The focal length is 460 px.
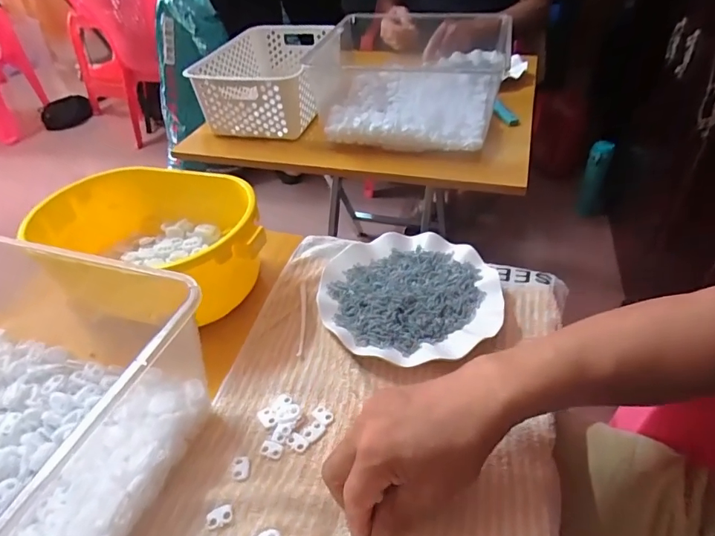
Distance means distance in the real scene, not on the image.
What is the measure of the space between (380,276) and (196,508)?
0.27 m

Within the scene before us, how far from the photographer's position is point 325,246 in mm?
567

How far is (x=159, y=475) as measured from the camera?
33.0 centimetres

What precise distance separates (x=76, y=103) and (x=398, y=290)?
7.642ft

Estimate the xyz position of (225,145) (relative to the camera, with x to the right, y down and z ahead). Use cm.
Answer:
(-23.3, -21.6, 81.7)

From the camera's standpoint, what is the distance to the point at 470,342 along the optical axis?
425 mm

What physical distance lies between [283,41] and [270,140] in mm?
309

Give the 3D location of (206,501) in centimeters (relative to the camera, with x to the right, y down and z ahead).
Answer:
(-11.3, 17.5, 34.7)

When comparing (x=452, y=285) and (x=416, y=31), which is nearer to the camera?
(x=452, y=285)

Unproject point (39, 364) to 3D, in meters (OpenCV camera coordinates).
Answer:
(-0.289, 0.088, 0.422)

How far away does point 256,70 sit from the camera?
989mm

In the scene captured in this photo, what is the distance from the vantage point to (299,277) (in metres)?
0.53

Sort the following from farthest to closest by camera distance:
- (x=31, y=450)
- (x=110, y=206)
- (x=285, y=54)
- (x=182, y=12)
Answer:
1. (x=182, y=12)
2. (x=285, y=54)
3. (x=110, y=206)
4. (x=31, y=450)

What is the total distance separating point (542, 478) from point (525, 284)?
0.22m

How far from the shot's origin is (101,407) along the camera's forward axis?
0.26 m

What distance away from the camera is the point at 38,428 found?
38.8 centimetres

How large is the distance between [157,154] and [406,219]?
1.26 metres

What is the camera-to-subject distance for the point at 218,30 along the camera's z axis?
126.4cm

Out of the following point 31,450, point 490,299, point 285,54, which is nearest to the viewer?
point 31,450

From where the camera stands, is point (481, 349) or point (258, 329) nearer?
point (481, 349)

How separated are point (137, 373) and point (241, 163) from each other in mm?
565

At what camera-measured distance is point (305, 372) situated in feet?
1.43

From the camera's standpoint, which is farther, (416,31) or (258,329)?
(416,31)
